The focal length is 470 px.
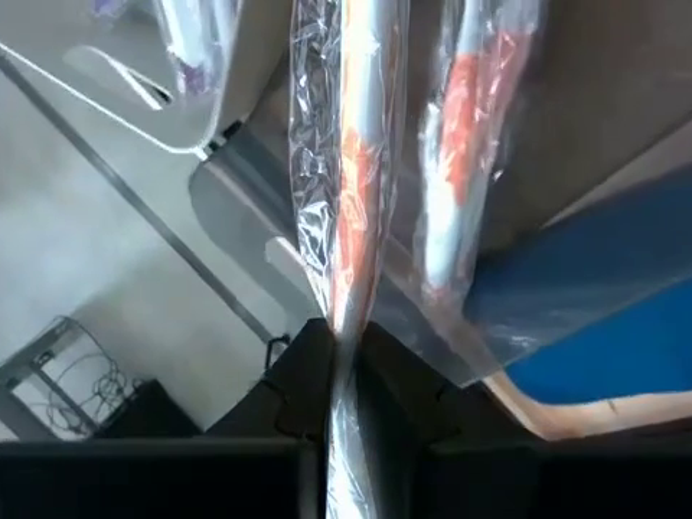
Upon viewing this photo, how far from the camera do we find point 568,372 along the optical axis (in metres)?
0.261

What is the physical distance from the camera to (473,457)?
0.047m

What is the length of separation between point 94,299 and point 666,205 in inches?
99.91

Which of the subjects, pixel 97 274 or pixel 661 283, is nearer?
pixel 661 283

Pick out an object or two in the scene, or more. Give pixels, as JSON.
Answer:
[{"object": "wrapped toothbrush", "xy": [353, 216]}]

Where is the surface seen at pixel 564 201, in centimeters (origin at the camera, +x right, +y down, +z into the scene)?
(9.7, -2.6, 21.5)

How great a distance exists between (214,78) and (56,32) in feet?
0.310

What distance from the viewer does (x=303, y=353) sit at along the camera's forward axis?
85 millimetres

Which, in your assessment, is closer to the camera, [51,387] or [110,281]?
[110,281]

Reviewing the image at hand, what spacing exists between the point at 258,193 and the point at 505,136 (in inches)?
4.81

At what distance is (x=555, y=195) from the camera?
0.215 m

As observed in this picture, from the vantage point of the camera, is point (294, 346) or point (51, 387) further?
point (51, 387)

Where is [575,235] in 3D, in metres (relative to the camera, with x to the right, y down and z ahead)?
(0.104, -0.011, 0.220)

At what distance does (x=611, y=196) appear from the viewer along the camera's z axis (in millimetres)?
205

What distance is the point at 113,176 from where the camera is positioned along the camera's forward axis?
1.713 m

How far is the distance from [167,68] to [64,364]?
9.300 feet

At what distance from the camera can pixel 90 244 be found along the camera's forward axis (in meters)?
2.037

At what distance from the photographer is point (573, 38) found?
0.181 meters
